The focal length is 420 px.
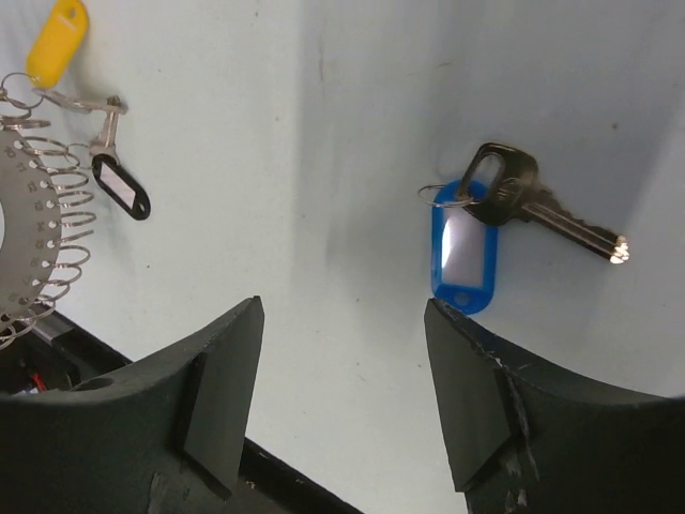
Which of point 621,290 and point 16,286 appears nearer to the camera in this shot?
point 621,290

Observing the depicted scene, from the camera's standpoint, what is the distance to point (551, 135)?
0.389 feet

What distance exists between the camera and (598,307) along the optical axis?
128mm

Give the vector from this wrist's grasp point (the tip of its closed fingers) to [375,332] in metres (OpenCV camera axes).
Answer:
(0.013, 0.014, 0.029)

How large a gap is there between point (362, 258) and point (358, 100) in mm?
60

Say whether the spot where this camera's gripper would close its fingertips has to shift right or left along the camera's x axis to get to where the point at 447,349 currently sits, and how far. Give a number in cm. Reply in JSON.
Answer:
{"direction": "right", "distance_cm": 2.9}

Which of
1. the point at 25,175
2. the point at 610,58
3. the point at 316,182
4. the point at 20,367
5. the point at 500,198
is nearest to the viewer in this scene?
the point at 610,58

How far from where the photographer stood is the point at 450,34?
0.406ft

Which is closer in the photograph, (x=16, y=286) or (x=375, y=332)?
(x=375, y=332)

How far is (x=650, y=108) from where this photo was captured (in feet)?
0.344

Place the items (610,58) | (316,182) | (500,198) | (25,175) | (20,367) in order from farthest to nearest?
(20,367) > (25,175) > (316,182) > (500,198) > (610,58)

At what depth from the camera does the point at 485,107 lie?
0.125 m

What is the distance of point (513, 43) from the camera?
0.116m

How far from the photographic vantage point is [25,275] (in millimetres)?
230

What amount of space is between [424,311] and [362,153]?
0.064 metres

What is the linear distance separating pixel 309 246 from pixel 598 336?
112 millimetres

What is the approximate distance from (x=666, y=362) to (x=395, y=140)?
0.354ft

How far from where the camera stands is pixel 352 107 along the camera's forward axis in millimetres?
148

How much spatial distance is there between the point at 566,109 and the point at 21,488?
0.136 meters

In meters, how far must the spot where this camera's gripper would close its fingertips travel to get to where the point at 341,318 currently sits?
0.038

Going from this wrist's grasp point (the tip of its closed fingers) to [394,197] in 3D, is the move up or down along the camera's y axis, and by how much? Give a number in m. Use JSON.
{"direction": "up", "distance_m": 0.039}

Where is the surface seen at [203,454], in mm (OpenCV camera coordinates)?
(-30, 41, 88)

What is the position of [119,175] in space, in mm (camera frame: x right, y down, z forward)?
(-129, -48, 235)

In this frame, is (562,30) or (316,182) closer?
(562,30)

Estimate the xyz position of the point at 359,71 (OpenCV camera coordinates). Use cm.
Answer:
(0.4, -6.4, 14.2)

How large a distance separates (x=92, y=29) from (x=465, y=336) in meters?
0.233

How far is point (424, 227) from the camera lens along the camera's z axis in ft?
0.491
